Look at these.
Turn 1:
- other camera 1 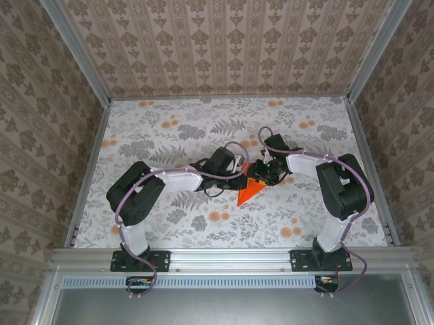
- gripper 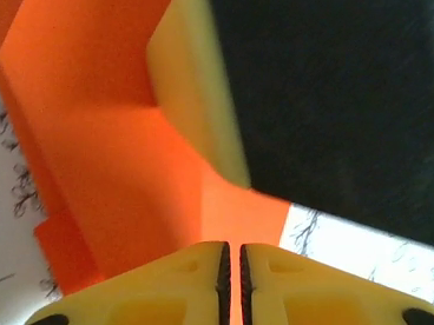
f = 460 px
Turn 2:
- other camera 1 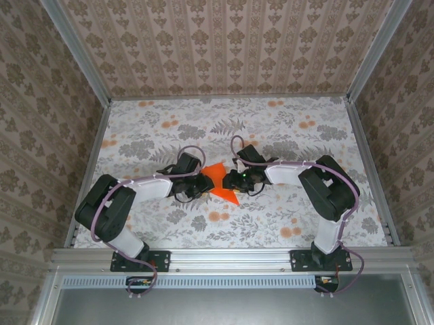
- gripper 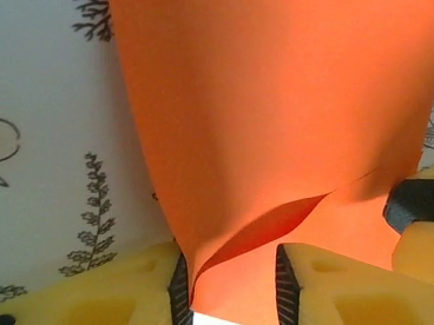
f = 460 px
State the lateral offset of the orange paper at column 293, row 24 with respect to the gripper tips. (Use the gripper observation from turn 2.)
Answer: Right 1.2 centimetres.
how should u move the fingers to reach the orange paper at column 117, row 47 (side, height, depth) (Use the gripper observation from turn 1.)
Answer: Left 2.9 centimetres, up 3.3 centimetres, forward 3.8 centimetres.
